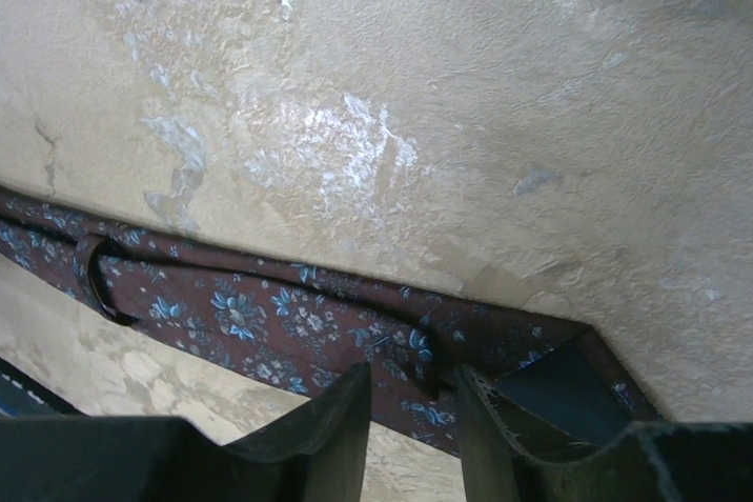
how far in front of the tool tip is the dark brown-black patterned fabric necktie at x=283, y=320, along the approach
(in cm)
3.6 cm
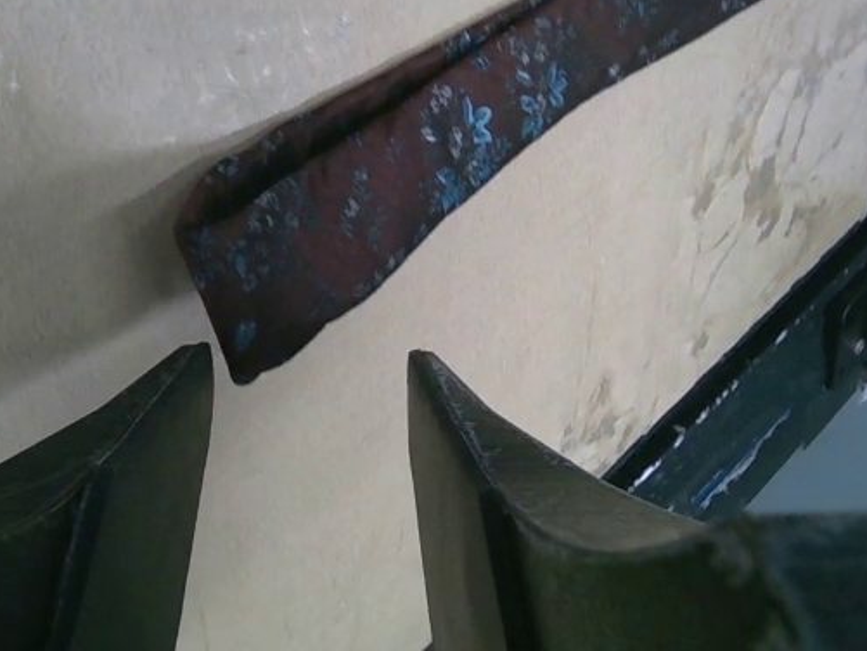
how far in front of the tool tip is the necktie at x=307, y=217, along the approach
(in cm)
3.2 cm
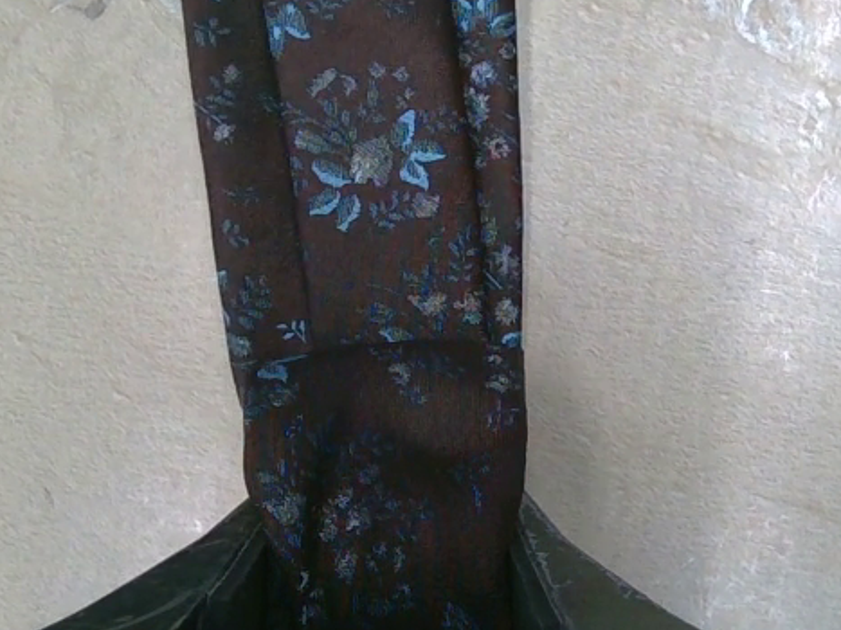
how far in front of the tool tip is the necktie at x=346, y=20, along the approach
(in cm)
6.2 cm
